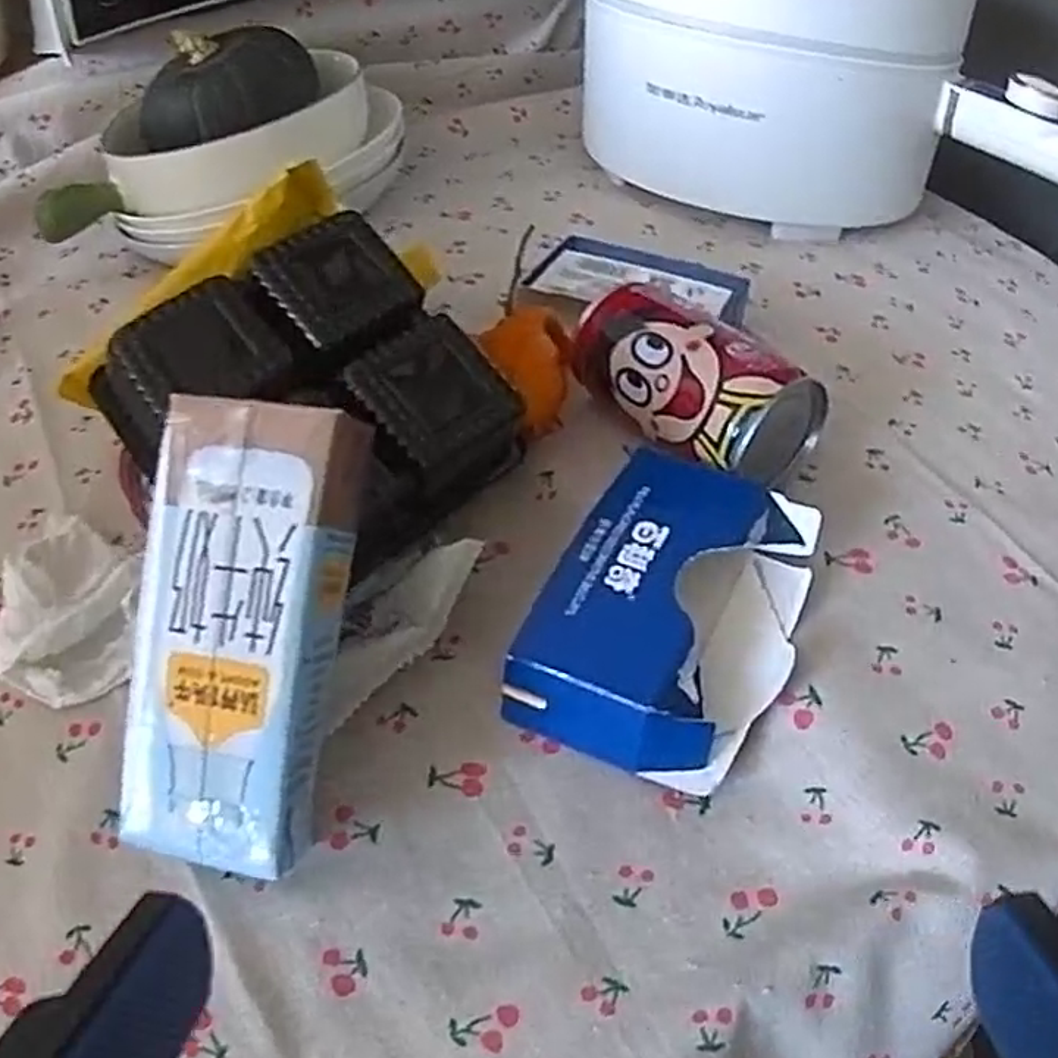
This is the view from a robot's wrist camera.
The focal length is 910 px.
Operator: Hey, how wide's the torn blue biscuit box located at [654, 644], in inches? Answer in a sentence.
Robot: Side to side, the width of the torn blue biscuit box located at [654, 644] is about 3.1 inches.
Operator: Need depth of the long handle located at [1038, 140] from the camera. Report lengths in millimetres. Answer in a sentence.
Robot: The distance between the lens and the long handle located at [1038, 140] is 388 millimetres.
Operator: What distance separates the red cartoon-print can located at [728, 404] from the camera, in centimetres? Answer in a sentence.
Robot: The distance between the lens and the red cartoon-print can located at [728, 404] is 28.8 centimetres.
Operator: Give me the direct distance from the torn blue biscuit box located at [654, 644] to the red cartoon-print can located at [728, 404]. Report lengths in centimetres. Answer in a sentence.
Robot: The red cartoon-print can located at [728, 404] lies at a distance from the torn blue biscuit box located at [654, 644] of about 8.9 centimetres.
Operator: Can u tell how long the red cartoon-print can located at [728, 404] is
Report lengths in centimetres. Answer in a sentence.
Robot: The longest measurement of the red cartoon-print can located at [728, 404] is around 9.6 centimetres.
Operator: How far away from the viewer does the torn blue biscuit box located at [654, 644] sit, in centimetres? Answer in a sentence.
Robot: The distance from the camera to the torn blue biscuit box located at [654, 644] is 25.9 centimetres.
